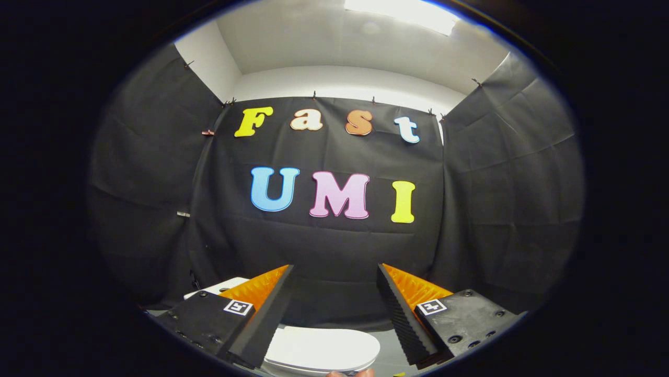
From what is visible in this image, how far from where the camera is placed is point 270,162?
1.052 metres

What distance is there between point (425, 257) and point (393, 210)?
1.412 ft

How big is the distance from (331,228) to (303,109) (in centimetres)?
106.7

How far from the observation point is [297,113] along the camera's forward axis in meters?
1.174

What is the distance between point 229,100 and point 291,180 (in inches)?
57.45

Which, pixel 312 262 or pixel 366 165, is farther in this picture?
pixel 366 165

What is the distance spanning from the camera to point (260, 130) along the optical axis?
112.5cm

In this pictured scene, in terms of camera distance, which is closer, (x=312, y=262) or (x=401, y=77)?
(x=312, y=262)

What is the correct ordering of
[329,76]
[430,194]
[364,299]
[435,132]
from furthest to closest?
[329,76] > [435,132] > [430,194] > [364,299]

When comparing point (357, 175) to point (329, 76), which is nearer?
point (357, 175)

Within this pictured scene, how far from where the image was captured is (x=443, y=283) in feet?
2.627

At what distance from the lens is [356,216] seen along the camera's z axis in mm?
982

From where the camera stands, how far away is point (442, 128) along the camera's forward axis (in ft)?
3.818

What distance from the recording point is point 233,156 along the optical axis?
1057mm

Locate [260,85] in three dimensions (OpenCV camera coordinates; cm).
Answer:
(-89.7, -142.4, 138.8)

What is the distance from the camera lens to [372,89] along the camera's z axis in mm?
1402

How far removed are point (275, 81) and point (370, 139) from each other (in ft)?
4.614

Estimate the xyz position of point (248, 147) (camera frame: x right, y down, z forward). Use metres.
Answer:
(-0.657, -0.397, 1.080)

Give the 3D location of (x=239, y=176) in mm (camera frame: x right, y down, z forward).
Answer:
(-676, -147, 1017)

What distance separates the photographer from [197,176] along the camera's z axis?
3.179ft

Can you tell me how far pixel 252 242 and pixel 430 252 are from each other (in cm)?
113.6

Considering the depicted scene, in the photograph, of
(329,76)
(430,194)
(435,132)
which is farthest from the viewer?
(329,76)

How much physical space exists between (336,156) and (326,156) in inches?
2.40
